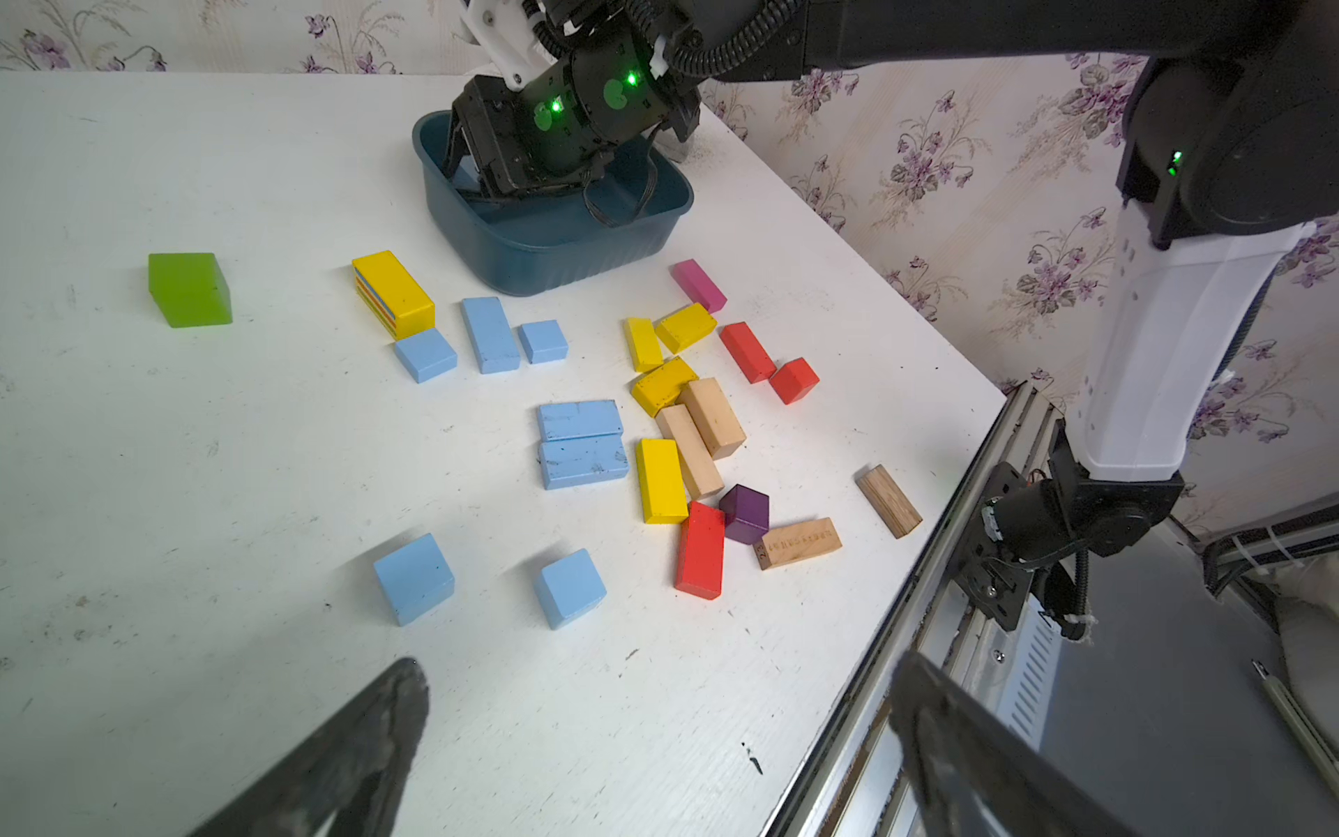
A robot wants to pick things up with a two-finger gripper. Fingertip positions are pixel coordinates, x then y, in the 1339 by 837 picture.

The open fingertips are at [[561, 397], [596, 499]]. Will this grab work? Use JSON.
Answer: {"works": true}

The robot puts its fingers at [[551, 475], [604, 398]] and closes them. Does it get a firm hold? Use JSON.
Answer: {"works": false, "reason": "finger_hits_object"}

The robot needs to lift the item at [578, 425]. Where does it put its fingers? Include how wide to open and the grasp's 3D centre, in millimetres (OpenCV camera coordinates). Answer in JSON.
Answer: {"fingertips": [[574, 393], [589, 506]], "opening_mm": 90, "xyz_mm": [-60, 24, 354]}

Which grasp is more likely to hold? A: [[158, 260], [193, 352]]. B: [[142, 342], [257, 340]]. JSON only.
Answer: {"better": "A", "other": "misses"}

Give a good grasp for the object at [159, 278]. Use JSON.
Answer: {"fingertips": [[141, 306], [252, 299]]}

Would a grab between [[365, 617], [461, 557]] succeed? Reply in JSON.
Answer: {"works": true}

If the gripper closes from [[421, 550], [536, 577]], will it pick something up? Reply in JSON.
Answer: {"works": false, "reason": "finger_hits_object"}

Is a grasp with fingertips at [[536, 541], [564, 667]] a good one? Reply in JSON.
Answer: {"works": true}

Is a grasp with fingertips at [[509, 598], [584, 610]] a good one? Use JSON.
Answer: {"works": false, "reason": "finger_hits_object"}

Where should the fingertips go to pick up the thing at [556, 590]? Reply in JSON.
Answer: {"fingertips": [[524, 617], [603, 574]]}

